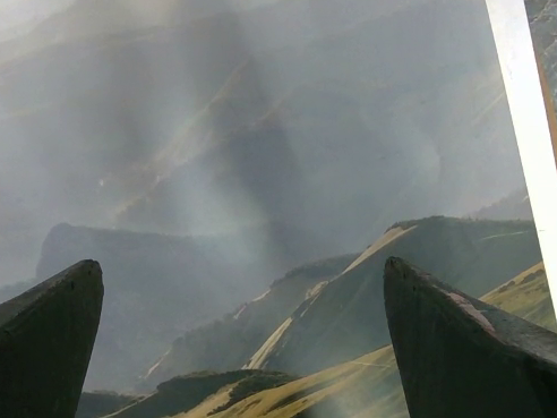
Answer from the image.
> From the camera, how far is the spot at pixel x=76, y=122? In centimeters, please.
roughly 19.3 cm
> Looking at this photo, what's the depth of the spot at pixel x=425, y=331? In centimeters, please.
roughly 11.5 cm
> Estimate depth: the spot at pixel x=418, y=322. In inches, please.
roughly 4.7 in
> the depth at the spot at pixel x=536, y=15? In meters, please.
roughly 0.185 m
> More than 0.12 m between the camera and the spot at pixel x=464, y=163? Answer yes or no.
yes
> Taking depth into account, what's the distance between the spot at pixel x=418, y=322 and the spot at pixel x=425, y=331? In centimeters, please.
roughly 0.5 cm
